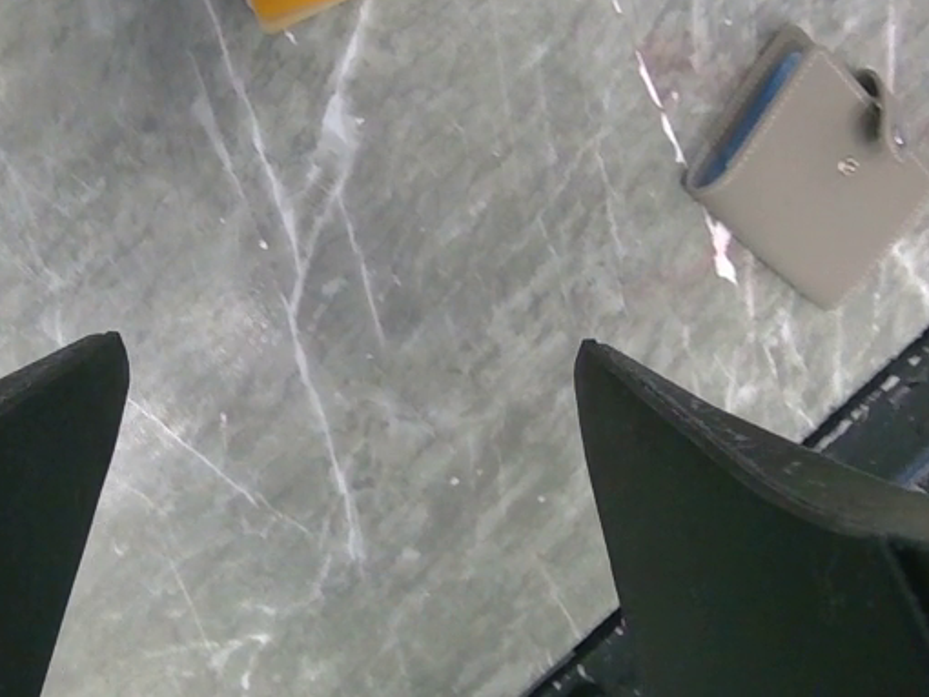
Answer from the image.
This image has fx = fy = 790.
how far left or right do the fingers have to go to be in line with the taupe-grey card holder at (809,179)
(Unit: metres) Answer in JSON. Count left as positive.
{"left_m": -0.180}
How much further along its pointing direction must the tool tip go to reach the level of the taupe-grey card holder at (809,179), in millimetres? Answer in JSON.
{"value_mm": 150}
